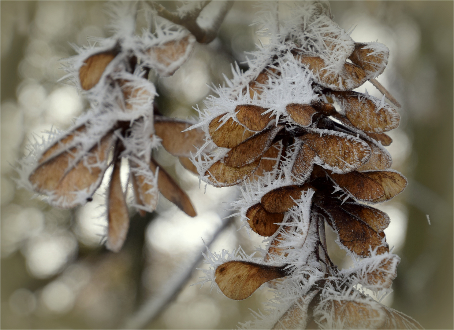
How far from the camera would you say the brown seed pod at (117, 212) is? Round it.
12 cm
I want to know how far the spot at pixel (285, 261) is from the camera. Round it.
8 cm
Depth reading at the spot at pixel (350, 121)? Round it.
8 cm
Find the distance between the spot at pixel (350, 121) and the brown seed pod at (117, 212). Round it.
8 cm
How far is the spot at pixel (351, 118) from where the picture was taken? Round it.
8 cm
